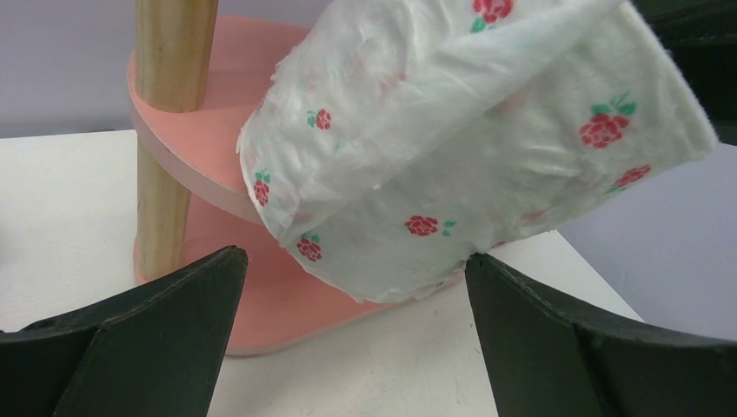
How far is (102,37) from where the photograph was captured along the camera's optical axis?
33.5 centimetres

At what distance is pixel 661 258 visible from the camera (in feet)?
1.880

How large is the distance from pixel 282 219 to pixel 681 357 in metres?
0.114

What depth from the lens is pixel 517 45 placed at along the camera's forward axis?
0.086 m

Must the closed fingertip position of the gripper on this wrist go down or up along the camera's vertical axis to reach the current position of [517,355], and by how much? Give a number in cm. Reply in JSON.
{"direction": "down", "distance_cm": 2.0}

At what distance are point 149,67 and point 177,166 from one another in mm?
43

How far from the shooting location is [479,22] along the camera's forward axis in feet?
0.299

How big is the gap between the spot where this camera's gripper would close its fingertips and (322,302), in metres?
0.197

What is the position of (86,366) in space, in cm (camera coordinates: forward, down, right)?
(6.7, 2.7, -5.0)

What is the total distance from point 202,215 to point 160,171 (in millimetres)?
142

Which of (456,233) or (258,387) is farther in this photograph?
(258,387)

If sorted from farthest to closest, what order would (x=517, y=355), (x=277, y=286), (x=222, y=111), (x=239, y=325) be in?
(x=277, y=286), (x=239, y=325), (x=222, y=111), (x=517, y=355)

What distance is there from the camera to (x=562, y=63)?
0.294ft

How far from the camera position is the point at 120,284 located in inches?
11.79

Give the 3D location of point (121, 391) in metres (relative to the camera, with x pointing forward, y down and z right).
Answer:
(0.076, 0.036, -0.050)

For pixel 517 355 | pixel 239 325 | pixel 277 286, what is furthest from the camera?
pixel 277 286

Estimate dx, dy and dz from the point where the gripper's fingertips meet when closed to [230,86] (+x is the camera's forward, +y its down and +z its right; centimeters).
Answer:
(5.4, -8.6, -6.8)

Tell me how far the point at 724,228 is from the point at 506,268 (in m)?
0.600

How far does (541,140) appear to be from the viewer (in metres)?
0.102

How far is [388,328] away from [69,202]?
0.311 m

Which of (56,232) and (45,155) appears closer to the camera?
(56,232)

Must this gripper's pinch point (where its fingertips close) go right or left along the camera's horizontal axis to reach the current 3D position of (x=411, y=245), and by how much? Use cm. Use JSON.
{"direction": "right", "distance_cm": 2.1}

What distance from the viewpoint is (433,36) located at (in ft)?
0.316

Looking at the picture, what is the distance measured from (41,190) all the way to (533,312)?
1.303ft

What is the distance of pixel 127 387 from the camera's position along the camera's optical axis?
7.8 cm

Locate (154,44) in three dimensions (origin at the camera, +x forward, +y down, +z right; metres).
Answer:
(0.150, -0.068, -0.086)

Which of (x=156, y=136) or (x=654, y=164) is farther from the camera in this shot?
(x=156, y=136)
